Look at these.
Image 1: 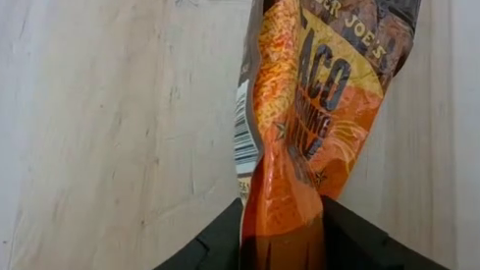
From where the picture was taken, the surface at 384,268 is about 2 in away.
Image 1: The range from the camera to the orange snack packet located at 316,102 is 4 in.
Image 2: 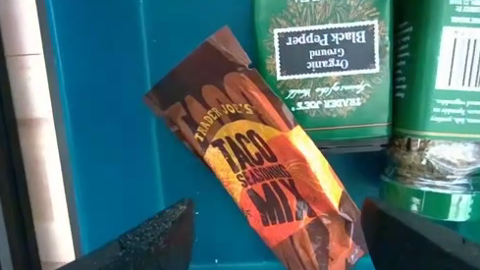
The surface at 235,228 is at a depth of 8 in.
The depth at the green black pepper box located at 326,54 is 5 in.
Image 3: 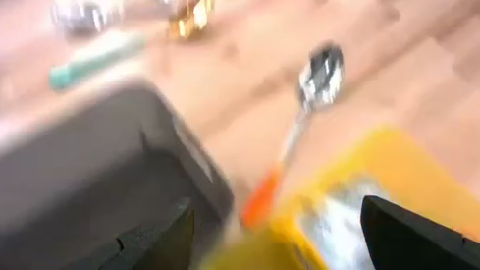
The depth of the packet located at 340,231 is 8 in.
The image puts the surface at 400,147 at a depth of 11 in.
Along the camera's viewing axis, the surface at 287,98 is 13 in out.
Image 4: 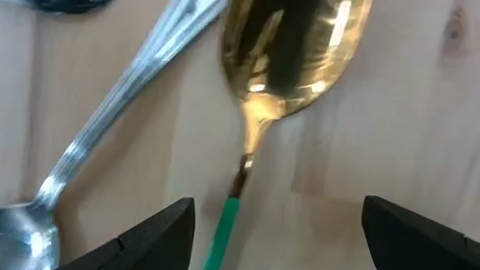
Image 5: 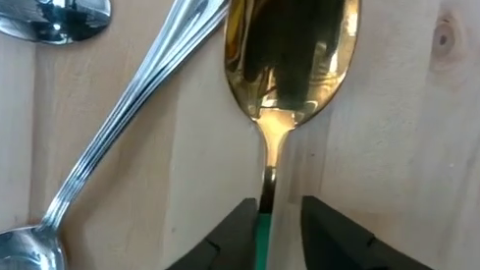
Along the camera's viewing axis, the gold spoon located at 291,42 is 4 in out.
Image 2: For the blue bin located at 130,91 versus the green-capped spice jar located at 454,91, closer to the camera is the green-capped spice jar.
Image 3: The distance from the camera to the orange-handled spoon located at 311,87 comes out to 13 in.
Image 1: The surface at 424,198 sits 5 in from the camera.
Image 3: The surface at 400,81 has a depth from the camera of 14 in.
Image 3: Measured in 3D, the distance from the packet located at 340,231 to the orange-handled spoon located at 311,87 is 6 in.
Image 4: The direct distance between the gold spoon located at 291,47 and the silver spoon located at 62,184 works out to 4 in.
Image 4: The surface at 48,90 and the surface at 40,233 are 2 in apart.
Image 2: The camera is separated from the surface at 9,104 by 7 in.
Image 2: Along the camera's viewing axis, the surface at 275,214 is 6 in out.
